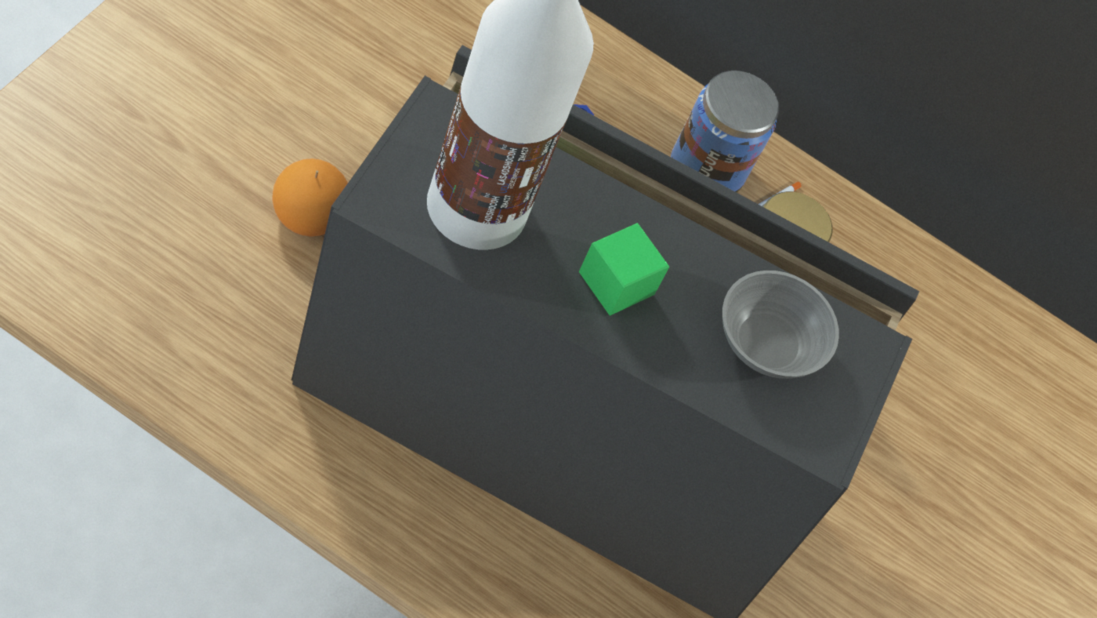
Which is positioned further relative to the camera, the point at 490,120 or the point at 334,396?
the point at 334,396

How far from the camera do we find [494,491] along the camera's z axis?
5.837 feet

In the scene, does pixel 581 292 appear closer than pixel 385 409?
Yes

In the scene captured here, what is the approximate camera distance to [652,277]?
1.533 metres

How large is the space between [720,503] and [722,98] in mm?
514

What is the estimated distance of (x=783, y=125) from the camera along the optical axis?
7.412 feet

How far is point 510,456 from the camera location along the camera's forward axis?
5.628ft

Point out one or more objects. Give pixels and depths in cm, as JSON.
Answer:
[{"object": "jar", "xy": [728, 128], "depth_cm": 193.1}]

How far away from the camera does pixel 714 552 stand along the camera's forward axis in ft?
5.521

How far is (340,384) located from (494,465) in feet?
0.549

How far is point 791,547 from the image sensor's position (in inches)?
63.71

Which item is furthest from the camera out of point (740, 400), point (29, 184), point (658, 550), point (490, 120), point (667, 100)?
point (667, 100)

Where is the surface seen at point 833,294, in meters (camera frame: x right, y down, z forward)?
(0.261, -0.013, 1.680)

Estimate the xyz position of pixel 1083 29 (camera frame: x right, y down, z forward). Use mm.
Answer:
(560, -293, 1920)

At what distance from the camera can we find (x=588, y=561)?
1.774m

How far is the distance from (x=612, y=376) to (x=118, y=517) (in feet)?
4.306

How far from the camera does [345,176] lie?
76.38 inches

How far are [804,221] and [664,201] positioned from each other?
0.884 ft
